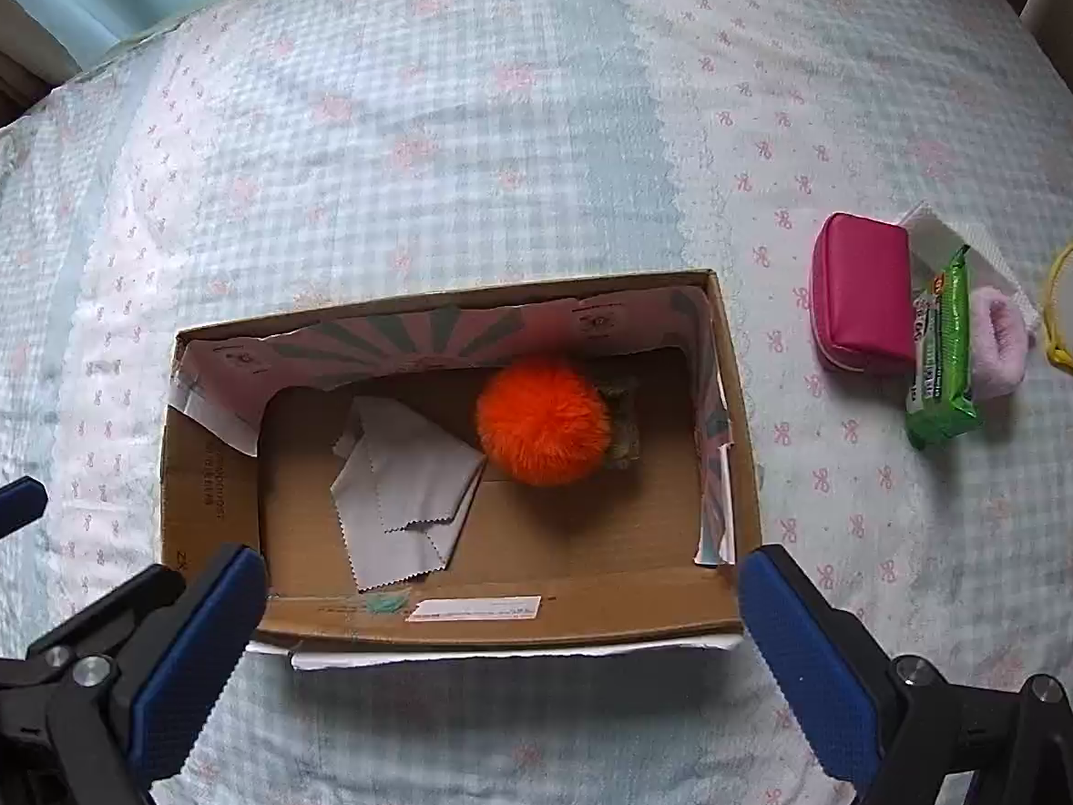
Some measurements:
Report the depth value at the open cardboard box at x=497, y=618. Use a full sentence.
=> Looking through the camera, the open cardboard box at x=497, y=618 is about 25.5 cm away.
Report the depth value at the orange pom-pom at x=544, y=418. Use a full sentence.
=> Looking through the camera, the orange pom-pom at x=544, y=418 is about 29.1 cm away.
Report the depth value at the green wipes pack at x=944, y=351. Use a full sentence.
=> Looking through the camera, the green wipes pack at x=944, y=351 is about 25.2 cm away.
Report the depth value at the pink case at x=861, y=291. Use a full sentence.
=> Looking through the camera, the pink case at x=861, y=291 is about 29.1 cm away.
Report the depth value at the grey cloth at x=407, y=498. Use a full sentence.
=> Looking through the camera, the grey cloth at x=407, y=498 is about 35.4 cm away.
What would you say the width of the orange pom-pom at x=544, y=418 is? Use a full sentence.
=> Width-wise, the orange pom-pom at x=544, y=418 comes in at 7.7 cm.
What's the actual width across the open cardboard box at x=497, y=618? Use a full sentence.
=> Edge to edge, the open cardboard box at x=497, y=618 spans 17.7 cm.
